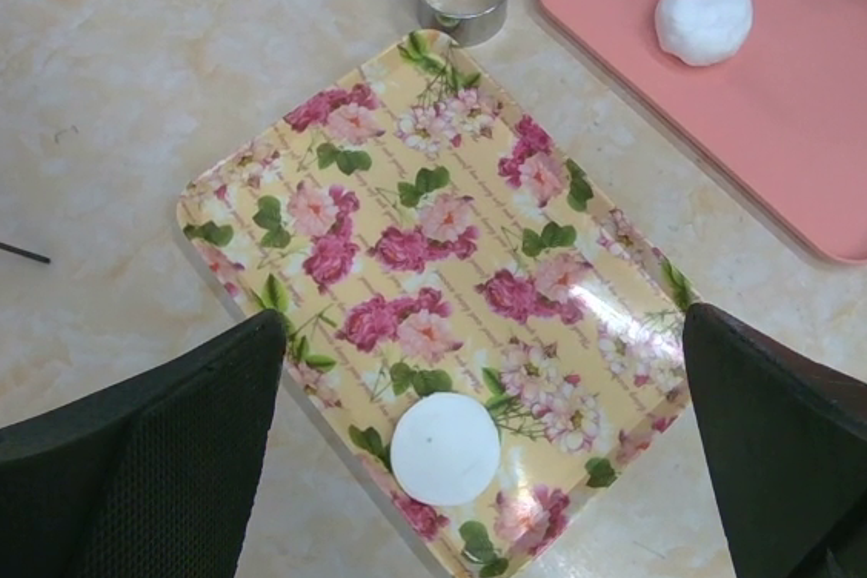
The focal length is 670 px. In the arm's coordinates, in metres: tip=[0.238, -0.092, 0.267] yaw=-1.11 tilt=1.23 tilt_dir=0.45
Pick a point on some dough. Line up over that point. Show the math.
Dough: pixel (704, 5)
Where the gripper would land: (478, 422)
Gap right in the image ≈ 0.151 m
Gap up in the image ≈ 0.270 m
Image right, in the arm's axes = (cos(yaw), sin(yaw)) = (cos(-1.11), sin(-1.11)) = (0.445, -0.896)
Image up, in the arm's axes = (-sin(yaw), cos(yaw)) = (0.896, 0.445)
Move = gap right × image right + gap up × image up = 0.151 × (0.445, -0.896) + 0.270 × (0.896, 0.445) = (0.309, -0.015) m
Goal = tip + move = (0.238, -0.092) + (0.309, -0.015) = (0.547, -0.107) m
Distance to move = √(0.309² + (-0.015)²) = 0.309 m
Already lined up (within 0.02 m)? 0.309 ≥ 0.02, so no
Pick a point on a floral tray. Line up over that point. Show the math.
Floral tray: pixel (401, 220)
Where the gripper would land: (478, 422)
Gap right in the image ≈ -0.048 m
Gap up in the image ≈ 0.123 m
Image right, in the arm's axes = (cos(yaw), sin(yaw)) = (cos(-1.11), sin(-1.11)) = (0.445, -0.896)
Image up, in the arm's axes = (-sin(yaw), cos(yaw)) = (0.896, 0.445)
Move = gap right × image right + gap up × image up = -0.048 × (0.445, -0.896) + 0.123 × (0.896, 0.445) = (0.089, 0.098) m
Goal = tip + move = (0.238, -0.092) + (0.089, 0.098) = (0.327, 0.006) m
Distance to move = √(0.089² + 0.098²) = 0.132 m
Already lined up (within 0.02 m)? 0.132 ≥ 0.02, so no
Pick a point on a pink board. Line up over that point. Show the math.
Pink board: pixel (841, 116)
Where the gripper would land: (478, 422)
Gap right in the image ≈ 0.254 m
Gap up in the image ≈ 0.211 m
Image right, in the arm's axes = (cos(yaw), sin(yaw)) = (cos(-1.11), sin(-1.11)) = (0.445, -0.896)
Image up, in the arm's axes = (-sin(yaw), cos(yaw)) = (0.896, 0.445)
Move = gap right × image right + gap up × image up = 0.254 × (0.445, -0.896) + 0.211 × (0.896, 0.445) = (0.302, -0.134) m
Goal = tip + move = (0.238, -0.092) + (0.302, -0.134) = (0.540, -0.226) m
Distance to move = √(0.302² + (-0.134)²) = 0.330 m
Already lined up (within 0.02 m)? 0.330 ≥ 0.02, so no
